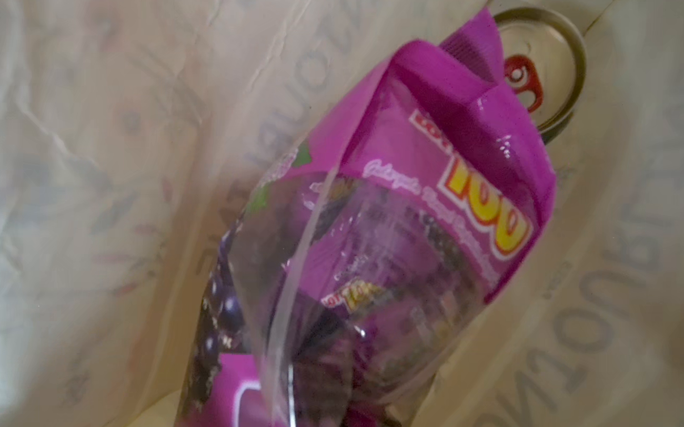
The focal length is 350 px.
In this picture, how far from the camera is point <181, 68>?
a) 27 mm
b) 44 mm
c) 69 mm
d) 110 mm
d
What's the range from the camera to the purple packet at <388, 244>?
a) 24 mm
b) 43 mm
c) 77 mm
c
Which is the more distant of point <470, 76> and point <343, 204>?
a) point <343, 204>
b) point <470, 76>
b
